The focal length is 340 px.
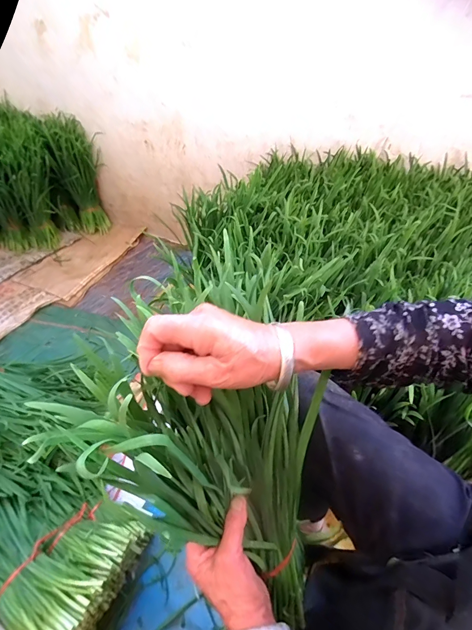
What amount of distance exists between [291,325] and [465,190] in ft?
2.58

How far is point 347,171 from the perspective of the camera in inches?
39.29

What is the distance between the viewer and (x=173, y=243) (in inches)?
63.39

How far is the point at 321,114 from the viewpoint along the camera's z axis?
0.99 metres

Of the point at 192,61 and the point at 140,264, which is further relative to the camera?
the point at 140,264

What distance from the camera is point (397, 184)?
0.91m

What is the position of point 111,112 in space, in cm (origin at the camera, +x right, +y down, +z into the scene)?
(-48.1, -78.7, 132.0)

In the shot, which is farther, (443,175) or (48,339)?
(48,339)

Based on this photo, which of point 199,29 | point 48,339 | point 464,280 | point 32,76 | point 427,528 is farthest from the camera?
point 32,76

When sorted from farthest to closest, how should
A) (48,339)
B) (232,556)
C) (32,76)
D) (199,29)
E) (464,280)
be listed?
(32,76) → (48,339) → (199,29) → (464,280) → (232,556)

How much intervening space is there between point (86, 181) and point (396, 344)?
159.4 cm

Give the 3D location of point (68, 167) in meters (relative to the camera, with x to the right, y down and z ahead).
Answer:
(-0.722, -0.633, 1.463)

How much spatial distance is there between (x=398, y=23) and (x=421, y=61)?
0.10 m

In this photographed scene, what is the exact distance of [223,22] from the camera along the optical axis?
990mm

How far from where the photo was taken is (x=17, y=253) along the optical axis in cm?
159.2

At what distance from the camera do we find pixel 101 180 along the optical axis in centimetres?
160.3

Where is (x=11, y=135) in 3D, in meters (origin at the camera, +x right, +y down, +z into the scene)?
(-0.821, -0.656, 1.246)

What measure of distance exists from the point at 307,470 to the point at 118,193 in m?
1.55

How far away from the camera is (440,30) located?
0.74 meters

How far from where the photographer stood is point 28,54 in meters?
1.32

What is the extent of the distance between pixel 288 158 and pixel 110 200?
981 millimetres

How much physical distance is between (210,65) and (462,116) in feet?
2.44

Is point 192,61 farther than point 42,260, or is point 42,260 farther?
point 42,260
